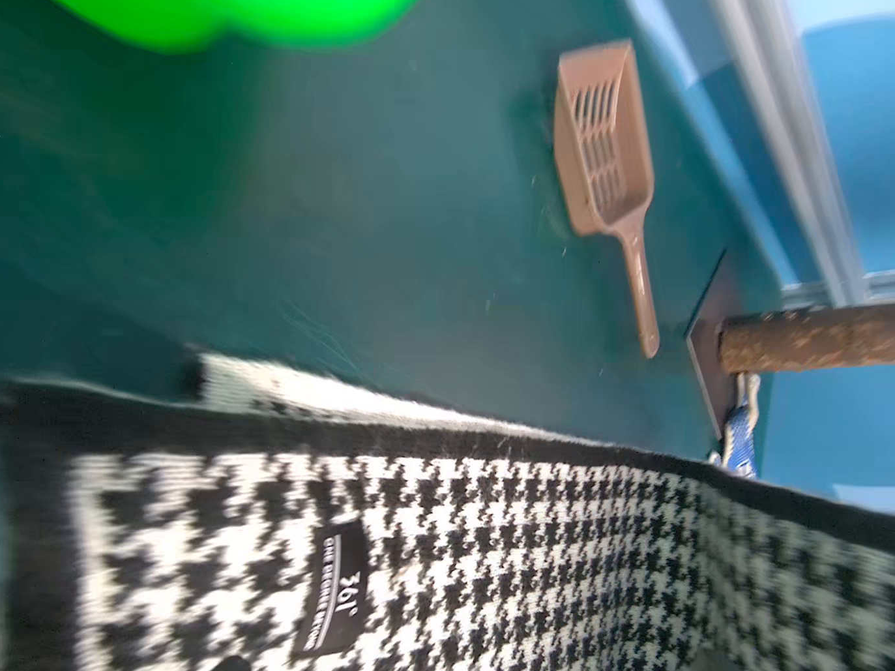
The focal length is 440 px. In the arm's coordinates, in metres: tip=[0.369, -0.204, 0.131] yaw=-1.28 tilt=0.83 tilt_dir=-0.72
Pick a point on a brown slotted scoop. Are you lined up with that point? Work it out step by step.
Brown slotted scoop: at (601, 129)
Where the gripper would land if lowered vertically: (289, 518)
Offset right in the picture ≈ 0.203 m
Offset up in the picture ≈ 0.201 m
Picture right, in the arm's axes = (cos(yaw), sin(yaw)) = (cos(-1.28), sin(-1.28)) = (0.287, -0.958)
Picture up, in the arm's axes = (-sin(yaw), cos(yaw)) = (0.958, 0.287)
Move = offset right * picture right + offset up * picture up = 0.203 * (0.287, -0.958) + 0.201 * (0.958, 0.287) = (0.251, -0.137) m
Target = tip + move = (0.369, -0.204) + (0.251, -0.137) = (0.620, -0.341) m
Length of the move = sqrt(0.251^2 + (-0.137)^2) = 0.286 m
Lined up (within 0.02 m)? 0.286 >= 0.02, so no
